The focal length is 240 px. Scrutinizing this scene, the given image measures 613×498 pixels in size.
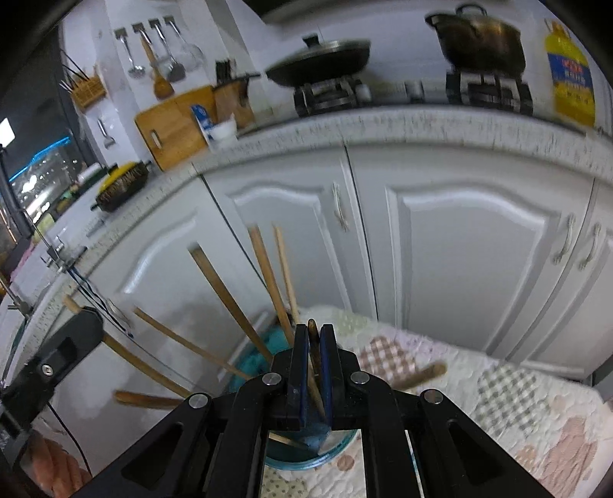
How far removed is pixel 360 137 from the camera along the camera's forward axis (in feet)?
0.989

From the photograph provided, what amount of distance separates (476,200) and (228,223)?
66.9cm

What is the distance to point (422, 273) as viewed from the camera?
0.465 meters

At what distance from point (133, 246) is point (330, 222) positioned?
482mm

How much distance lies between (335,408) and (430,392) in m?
0.034

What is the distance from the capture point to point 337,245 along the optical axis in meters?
0.539

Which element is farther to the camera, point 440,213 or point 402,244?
point 402,244

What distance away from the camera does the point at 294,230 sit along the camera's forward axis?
0.578m

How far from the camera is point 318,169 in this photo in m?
0.408

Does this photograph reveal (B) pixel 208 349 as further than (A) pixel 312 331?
Yes

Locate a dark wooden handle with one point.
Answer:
(315,352)

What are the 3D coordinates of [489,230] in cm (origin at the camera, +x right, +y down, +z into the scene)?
(30.3, -7.0, 30.8)

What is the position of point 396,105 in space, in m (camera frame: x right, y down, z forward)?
(0.141, -0.270, 0.293)

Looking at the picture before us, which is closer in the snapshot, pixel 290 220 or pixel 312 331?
pixel 312 331

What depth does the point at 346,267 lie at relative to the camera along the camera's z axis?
1.901 feet

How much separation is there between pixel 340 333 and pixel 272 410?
28.4cm

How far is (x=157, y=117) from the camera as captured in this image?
23.93 inches

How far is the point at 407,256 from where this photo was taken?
0.454 m

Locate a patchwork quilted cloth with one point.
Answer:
(498, 402)
